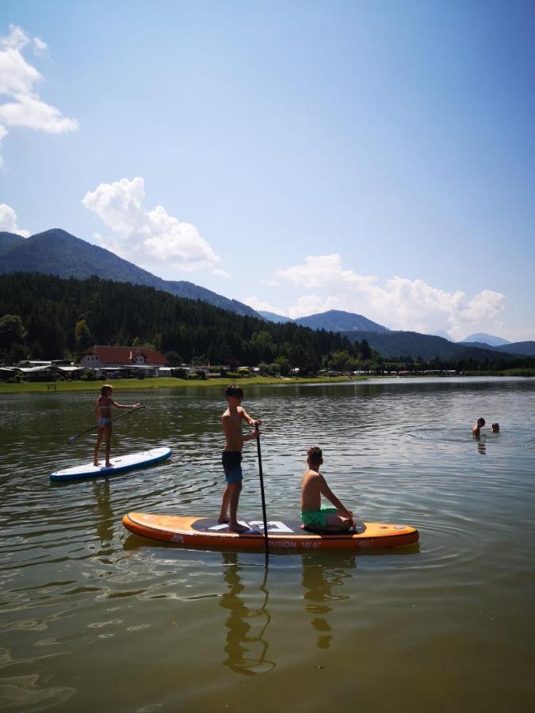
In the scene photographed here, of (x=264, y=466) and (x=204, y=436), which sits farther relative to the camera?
(x=204, y=436)

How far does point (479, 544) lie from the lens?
10156 millimetres

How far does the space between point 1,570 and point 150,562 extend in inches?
108

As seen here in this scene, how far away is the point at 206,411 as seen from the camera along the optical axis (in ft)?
147

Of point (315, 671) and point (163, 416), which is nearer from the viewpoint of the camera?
point (315, 671)

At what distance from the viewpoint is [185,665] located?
603cm

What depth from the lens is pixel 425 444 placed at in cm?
2397

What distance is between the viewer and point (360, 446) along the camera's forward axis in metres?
23.7

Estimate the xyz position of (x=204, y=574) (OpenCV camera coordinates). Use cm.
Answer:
(-113, 396, 883)

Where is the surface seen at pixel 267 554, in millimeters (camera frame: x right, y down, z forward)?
(0, 3840, 9422)

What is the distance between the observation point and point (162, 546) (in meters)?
10.2

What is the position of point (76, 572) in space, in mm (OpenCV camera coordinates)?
(-3542, 4005, 9031)

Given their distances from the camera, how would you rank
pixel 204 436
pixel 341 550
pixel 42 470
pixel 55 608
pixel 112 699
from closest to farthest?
1. pixel 112 699
2. pixel 55 608
3. pixel 341 550
4. pixel 42 470
5. pixel 204 436

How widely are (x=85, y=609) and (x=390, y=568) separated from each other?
17.4 feet

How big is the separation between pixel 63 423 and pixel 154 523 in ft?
89.0

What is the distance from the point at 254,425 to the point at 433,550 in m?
4.42

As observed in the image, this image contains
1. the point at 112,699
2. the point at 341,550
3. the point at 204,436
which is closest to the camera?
the point at 112,699

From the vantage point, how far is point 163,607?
7.59m

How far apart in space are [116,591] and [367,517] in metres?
6.46

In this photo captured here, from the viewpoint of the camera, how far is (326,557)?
9.53 m

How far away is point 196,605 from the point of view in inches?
300

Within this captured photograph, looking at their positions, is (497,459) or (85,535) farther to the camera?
(497,459)

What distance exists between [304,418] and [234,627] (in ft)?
102
